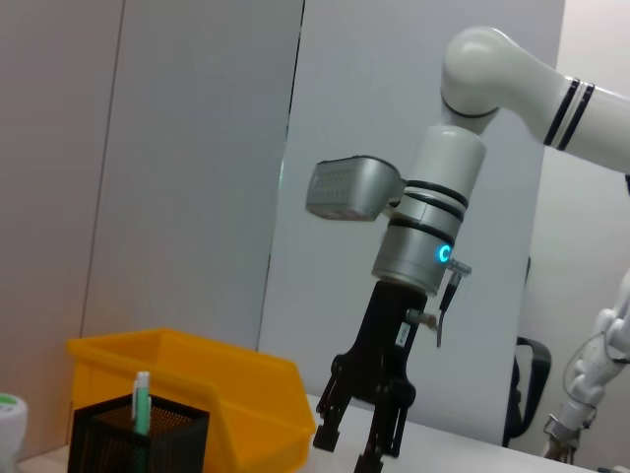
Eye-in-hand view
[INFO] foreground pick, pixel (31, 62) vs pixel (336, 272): pixel (31, 62)
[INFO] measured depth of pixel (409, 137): 93 cm
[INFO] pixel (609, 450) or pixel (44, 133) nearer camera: pixel (44, 133)
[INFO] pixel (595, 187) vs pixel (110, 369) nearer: pixel (110, 369)
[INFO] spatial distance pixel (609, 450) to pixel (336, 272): 194 cm
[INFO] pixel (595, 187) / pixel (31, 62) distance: 232 cm
